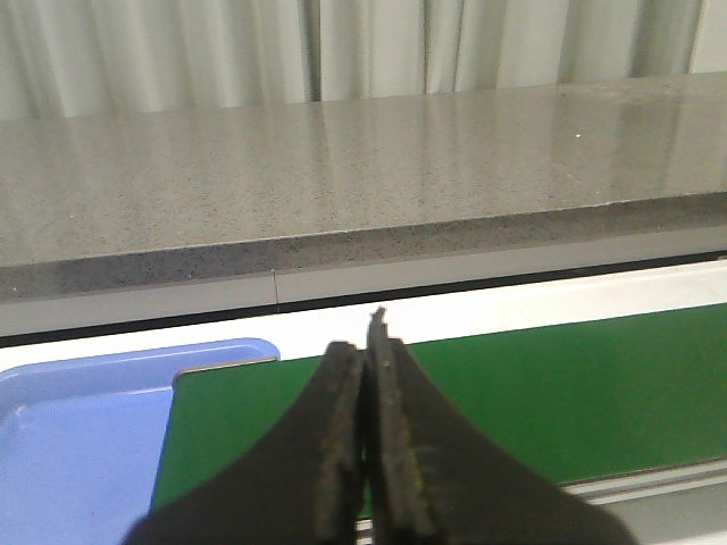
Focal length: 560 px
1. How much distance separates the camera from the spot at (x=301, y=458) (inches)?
2.9 in
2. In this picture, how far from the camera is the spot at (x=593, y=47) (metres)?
1.231 m
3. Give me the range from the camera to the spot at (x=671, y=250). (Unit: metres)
0.673 m
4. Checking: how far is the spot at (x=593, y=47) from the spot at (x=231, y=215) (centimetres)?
97.0 cm
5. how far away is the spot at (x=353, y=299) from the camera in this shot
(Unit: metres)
0.639 m
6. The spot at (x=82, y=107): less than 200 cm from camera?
yes
